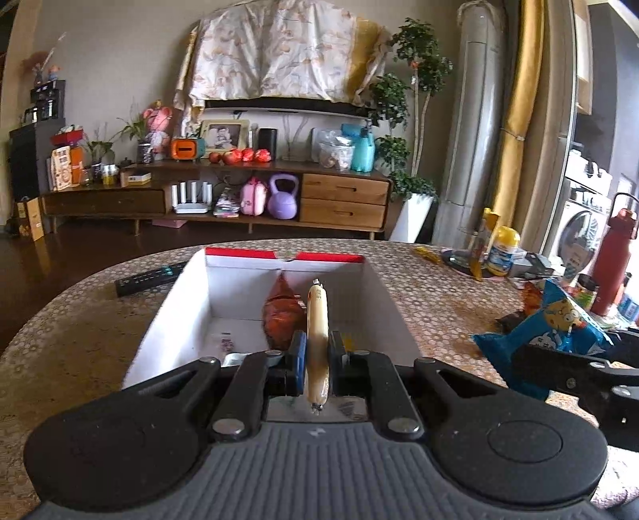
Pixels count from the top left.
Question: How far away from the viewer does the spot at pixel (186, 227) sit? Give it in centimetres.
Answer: 188 cm

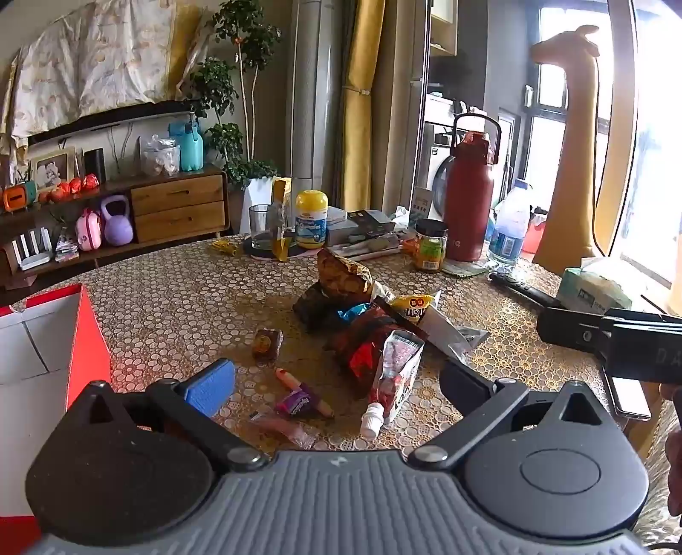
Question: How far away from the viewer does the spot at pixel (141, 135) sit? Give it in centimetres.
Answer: 144 cm

